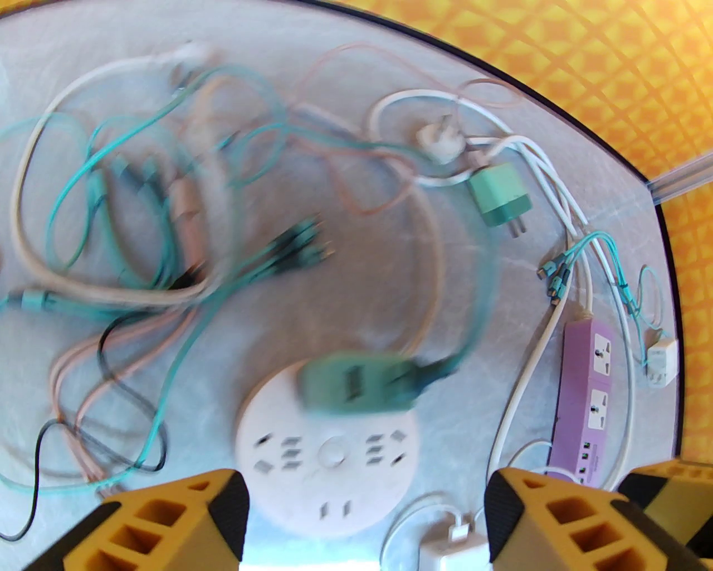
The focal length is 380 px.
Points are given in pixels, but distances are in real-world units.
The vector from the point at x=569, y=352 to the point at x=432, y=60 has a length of 31.6cm.
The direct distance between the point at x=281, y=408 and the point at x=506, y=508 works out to 12.6cm.
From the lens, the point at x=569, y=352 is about 29.0cm away.
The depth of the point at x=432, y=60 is 32.2cm.
